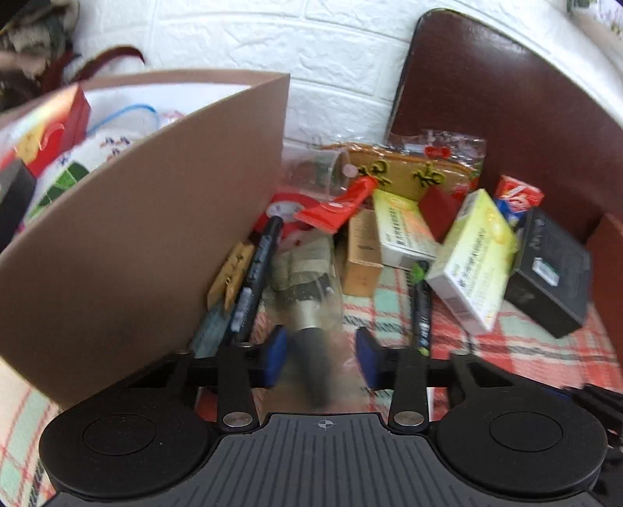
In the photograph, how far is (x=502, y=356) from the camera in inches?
7.55

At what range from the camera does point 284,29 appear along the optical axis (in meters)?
0.24

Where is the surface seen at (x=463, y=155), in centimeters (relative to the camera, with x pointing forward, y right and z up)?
(27.9, 15.5, 12.0)

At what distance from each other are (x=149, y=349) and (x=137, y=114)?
0.24 m

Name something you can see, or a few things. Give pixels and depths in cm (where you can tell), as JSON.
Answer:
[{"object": "blurred clear bottle", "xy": [307, 284]}, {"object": "checked tablecloth", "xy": [507, 343], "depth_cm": 20.2}, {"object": "black box", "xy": [549, 273], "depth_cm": 20.7}, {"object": "brown cardboard box", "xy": [136, 218], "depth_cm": 7.7}, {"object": "red tube", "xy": [338, 203], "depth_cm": 25.4}, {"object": "wooden clothespin", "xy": [233, 268], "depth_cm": 17.5}]

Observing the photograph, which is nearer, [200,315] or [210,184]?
[210,184]

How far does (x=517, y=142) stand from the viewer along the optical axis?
0.26m

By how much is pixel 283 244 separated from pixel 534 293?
222 mm

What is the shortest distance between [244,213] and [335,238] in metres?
0.08

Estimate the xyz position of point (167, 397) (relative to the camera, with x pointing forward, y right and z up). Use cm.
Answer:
(6.4, -4.2, -3.6)

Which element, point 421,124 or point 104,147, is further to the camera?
point 421,124

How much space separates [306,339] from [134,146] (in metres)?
0.12

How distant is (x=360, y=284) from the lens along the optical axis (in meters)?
0.21

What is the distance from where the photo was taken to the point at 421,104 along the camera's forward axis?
10.46 inches

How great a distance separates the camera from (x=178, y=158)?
93mm

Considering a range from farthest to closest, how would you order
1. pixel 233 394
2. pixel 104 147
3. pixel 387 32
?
pixel 387 32 → pixel 104 147 → pixel 233 394

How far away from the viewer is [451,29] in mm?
205

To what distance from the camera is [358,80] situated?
0.27 metres
